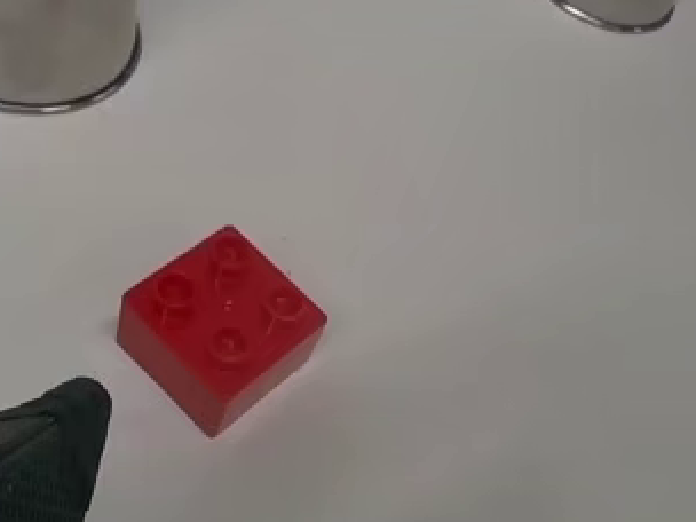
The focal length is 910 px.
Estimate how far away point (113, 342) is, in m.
0.20
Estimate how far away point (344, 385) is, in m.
0.20
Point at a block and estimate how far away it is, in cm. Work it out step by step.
Position in the image: (223, 326)
Opposite edges: (158, 383), (277, 269)
Size in the image = √((277 - 158)² + (383 - 269)²) = 165 px
Actual size ≈ 3.5 cm
Distance from the camera = focal length × actual size / size in the image = 910 × 3.5 / 165 = 19.3 cm
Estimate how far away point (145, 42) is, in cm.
24.3
